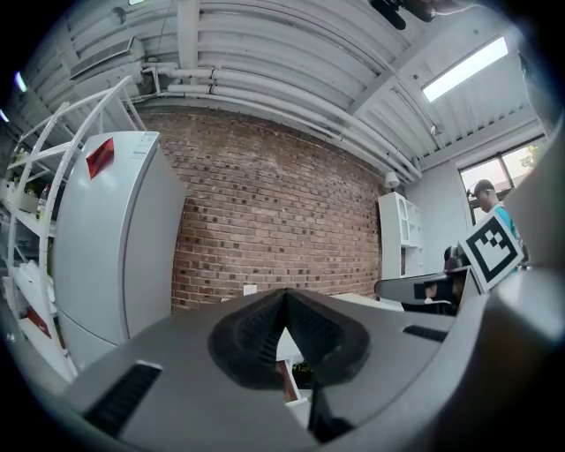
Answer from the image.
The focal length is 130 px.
**Question:** The surface at <374, 233> or the surface at <314, 203>, farther from camera?
**Answer:** the surface at <374, 233>

**Question:** The surface at <369, 187> or the surface at <257, 118>, farther from camera?
**Answer:** the surface at <369, 187>

**Question:** The surface at <380, 146> or the surface at <291, 109>, farther from camera?
**Answer:** the surface at <380, 146>

**Question:** Report the depth value at the surface at <252, 145>.
**Answer:** 112 cm

**Question:** Find the real distance, not the image one, between the surface at <314, 203> and the surface at <380, 146>.
**Answer:** 141 cm

**Question:** distance from the surface at <257, 118> to the surface at <291, 109>?
**Answer:** 39 cm

